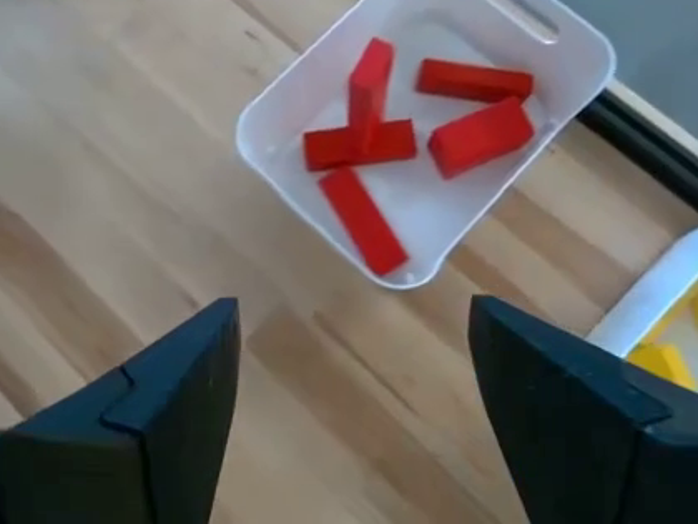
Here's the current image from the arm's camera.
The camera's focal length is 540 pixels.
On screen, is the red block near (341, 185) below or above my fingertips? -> above
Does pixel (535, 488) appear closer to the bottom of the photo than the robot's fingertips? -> yes
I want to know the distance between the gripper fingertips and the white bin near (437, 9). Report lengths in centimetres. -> ~34.6 centimetres
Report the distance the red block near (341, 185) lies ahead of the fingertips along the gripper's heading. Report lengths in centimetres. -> ~25.5 centimetres
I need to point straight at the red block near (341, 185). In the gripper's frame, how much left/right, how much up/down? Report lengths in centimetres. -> right: 1.1 centimetres; down: 4.6 centimetres
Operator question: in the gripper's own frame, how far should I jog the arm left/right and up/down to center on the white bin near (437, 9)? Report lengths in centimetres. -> right: 8.3 centimetres; up: 6.6 centimetres
